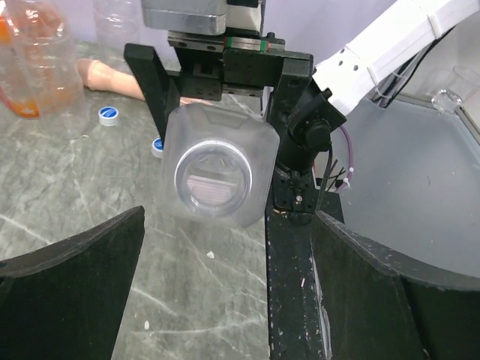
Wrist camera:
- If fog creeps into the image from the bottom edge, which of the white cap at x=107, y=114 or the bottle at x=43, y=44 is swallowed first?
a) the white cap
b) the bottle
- a)
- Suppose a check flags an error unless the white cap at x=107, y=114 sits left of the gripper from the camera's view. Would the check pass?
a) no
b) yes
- b)
